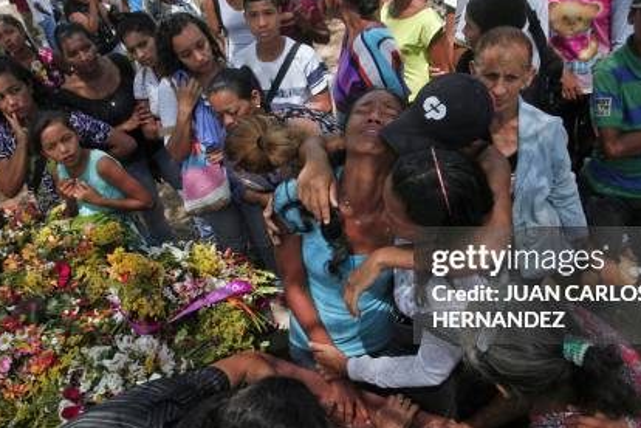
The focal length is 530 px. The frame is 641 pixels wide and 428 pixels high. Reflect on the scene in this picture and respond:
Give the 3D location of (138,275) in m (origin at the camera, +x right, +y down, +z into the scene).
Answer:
(-0.84, 0.28, 2.48)

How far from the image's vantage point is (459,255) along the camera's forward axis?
1861 millimetres

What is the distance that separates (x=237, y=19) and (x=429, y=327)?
3729 millimetres

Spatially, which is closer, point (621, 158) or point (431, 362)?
point (431, 362)

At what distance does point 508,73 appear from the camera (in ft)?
7.60

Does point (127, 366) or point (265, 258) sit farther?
point (265, 258)

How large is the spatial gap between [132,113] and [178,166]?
537 mm

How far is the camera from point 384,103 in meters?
2.24

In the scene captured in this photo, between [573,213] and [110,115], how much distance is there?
3.11 meters

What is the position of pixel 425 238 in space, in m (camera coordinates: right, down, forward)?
(0.37, 0.08, 1.87)

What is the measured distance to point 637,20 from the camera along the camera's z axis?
2.56 meters

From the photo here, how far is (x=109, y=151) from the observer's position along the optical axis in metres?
3.61

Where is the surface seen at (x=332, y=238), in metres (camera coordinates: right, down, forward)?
(0.05, 0.10, 2.23)

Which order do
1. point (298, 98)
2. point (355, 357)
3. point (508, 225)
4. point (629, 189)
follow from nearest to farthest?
point (508, 225), point (355, 357), point (629, 189), point (298, 98)

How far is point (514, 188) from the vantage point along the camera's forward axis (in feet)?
7.66

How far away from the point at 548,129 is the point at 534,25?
39.2 inches

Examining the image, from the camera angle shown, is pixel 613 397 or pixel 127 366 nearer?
pixel 613 397

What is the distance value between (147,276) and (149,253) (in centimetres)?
36

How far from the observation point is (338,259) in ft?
7.35

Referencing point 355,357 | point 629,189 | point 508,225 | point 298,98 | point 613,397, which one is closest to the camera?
point 613,397

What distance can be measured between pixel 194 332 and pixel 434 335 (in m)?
1.11

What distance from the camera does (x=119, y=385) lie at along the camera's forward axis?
7.37 feet

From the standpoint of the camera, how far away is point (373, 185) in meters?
2.16
